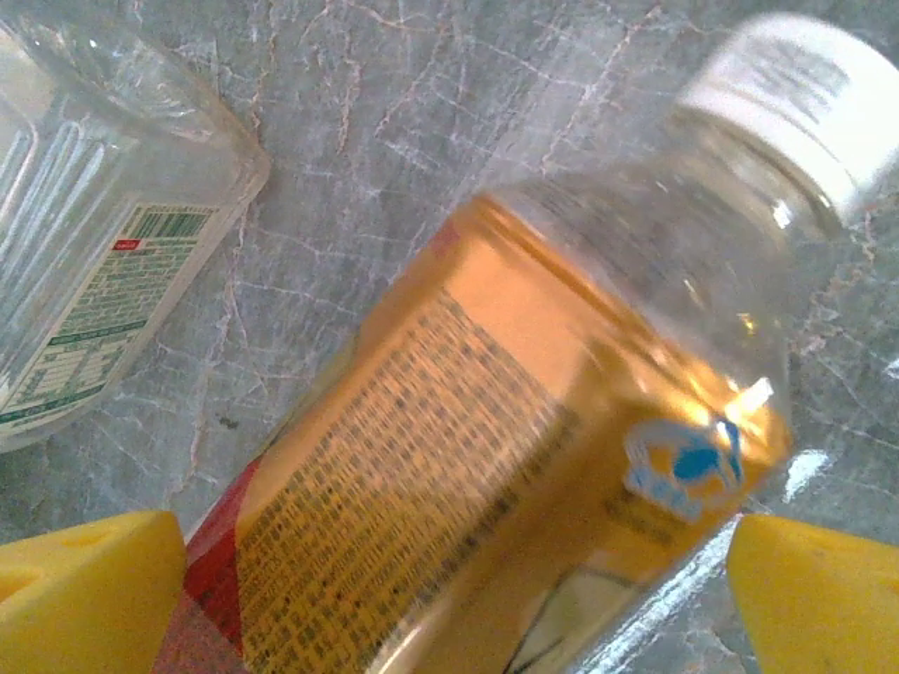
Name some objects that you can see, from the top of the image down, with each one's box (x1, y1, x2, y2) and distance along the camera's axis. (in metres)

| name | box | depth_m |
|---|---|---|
| clear plastic container | [0, 1, 270, 452] | 0.105 |
| plastic bottle with orange label | [187, 14, 899, 673] | 0.065 |

